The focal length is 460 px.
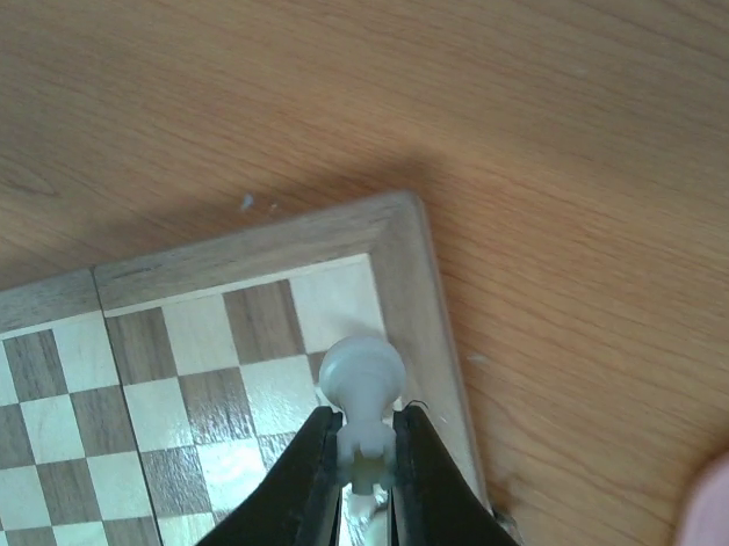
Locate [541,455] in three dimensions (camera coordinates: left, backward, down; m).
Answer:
(-0.074, -0.189, 0.076)

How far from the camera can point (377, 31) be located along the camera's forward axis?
18.6cm

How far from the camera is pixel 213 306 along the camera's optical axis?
0.186 m

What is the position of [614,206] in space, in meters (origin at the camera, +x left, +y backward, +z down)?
(-0.096, -0.173, -0.025)

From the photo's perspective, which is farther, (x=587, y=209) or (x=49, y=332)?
(x=49, y=332)

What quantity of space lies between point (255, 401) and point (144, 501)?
75mm

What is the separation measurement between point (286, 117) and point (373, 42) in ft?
0.158

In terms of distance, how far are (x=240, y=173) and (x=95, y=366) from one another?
10.8 cm

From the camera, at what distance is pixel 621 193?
6.78 inches

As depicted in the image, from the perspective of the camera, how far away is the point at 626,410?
180mm

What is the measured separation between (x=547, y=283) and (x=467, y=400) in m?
0.059

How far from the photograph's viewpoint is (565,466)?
187mm

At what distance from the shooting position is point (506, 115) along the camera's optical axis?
0.586 ft

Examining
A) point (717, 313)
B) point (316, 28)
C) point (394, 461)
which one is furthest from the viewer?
point (316, 28)

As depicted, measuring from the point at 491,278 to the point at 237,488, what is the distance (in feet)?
0.455

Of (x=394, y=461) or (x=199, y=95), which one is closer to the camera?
(x=394, y=461)

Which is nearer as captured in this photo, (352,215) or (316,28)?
(352,215)

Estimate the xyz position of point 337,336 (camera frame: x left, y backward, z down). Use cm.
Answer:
(1.1, -17.7, 2.5)

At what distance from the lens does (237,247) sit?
0.181 meters

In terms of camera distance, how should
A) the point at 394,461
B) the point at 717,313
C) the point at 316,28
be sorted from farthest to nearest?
the point at 316,28 → the point at 717,313 → the point at 394,461

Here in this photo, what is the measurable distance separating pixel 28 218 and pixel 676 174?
0.297 meters

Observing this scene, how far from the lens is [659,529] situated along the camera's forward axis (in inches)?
7.15

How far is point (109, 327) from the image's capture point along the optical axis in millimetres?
198
